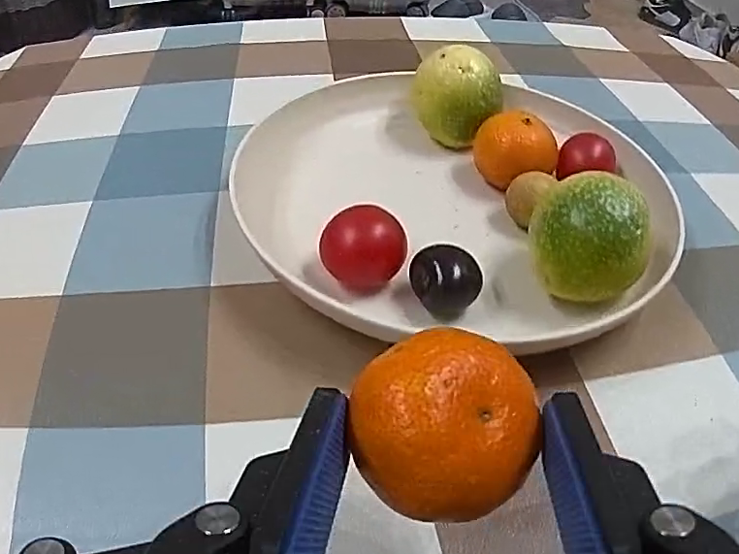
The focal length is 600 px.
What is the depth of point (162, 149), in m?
0.292
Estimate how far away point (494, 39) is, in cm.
46.5
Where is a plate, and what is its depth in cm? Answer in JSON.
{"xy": [278, 187], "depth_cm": 26.2}
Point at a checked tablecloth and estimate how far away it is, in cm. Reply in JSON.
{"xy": [94, 420], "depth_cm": 16.8}
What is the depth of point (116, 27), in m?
1.561
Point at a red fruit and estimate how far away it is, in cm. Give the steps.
Location: (363, 245)
Edges: (333, 278), (394, 216)
Apparent size = √((394 - 333)² + (278 - 216)²) = 87 px
Physical size ≈ 3.1 cm
Distance from the camera = focal length · physical size / apparent size = 600 · 3.1 / 87 = 21.4 cm
